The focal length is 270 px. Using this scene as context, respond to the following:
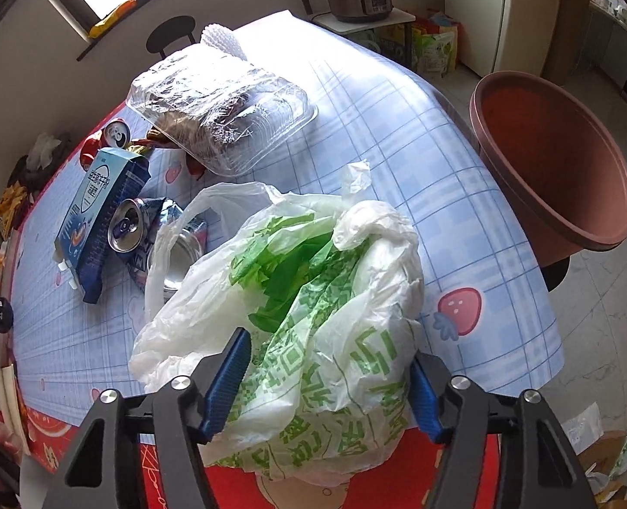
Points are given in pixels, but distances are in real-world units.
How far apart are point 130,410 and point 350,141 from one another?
0.20m

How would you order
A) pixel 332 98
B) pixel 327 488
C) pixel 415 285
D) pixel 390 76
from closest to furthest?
pixel 415 285, pixel 327 488, pixel 390 76, pixel 332 98

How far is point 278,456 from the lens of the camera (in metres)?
0.09

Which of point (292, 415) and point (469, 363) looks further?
point (469, 363)

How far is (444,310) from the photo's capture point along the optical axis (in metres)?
0.12

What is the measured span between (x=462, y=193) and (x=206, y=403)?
152mm

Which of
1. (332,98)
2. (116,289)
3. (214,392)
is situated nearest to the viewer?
(214,392)

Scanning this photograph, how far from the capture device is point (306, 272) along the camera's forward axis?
12.0 cm

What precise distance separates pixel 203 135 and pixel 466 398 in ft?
0.73

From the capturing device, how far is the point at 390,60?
18.8cm

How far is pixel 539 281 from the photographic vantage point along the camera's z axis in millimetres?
108

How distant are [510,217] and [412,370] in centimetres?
10.3

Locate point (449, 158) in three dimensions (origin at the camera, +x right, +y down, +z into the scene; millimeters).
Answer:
(79, -57, 135)

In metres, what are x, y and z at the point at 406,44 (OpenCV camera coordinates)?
(0.437, -1.016, 0.933)

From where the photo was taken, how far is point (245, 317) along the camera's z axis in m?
0.12

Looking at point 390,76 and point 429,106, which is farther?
point 390,76

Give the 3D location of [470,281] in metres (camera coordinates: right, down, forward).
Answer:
(0.080, 0.013, 0.119)

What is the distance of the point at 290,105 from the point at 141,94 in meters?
0.15

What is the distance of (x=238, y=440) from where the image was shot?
82mm

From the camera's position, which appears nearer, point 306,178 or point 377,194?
point 377,194

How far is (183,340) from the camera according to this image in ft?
0.40

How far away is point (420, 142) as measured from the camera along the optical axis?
148mm

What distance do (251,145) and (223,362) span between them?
15.9 centimetres
